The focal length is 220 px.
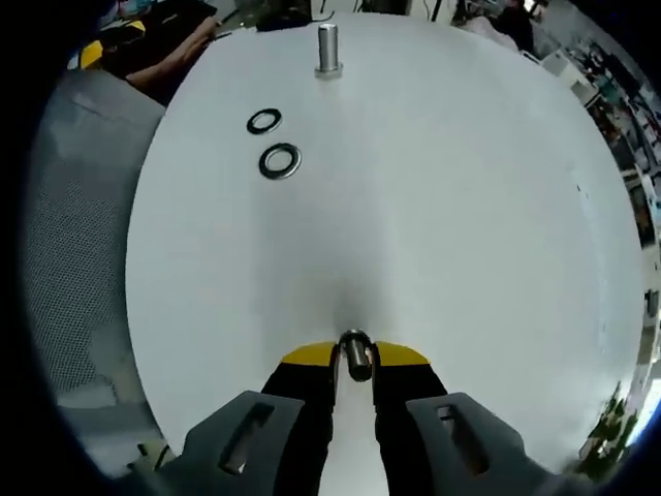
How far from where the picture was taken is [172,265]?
146mm

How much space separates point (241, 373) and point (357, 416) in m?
0.093

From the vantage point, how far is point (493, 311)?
0.144 metres

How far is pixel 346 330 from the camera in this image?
0.140m

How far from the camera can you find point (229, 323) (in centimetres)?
13.8

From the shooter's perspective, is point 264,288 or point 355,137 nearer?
point 264,288

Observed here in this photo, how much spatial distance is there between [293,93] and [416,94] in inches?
5.35

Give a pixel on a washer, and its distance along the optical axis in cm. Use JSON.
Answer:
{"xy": [293, 166], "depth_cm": 16.5}

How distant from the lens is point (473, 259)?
0.153 meters

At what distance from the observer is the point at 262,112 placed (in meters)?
0.180

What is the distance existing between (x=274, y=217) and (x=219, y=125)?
0.137 meters

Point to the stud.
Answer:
[328,49]

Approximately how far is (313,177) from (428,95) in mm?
172

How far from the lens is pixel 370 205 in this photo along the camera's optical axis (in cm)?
16.0

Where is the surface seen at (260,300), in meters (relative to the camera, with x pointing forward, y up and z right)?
(0.143, -0.037, -0.059)

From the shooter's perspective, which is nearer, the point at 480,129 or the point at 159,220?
the point at 159,220

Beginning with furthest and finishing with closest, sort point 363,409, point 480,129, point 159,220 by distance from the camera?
1. point 480,129
2. point 159,220
3. point 363,409

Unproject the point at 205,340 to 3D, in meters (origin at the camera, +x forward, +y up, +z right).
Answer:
(0.134, -0.073, -0.109)

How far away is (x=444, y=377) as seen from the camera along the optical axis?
0.133 m
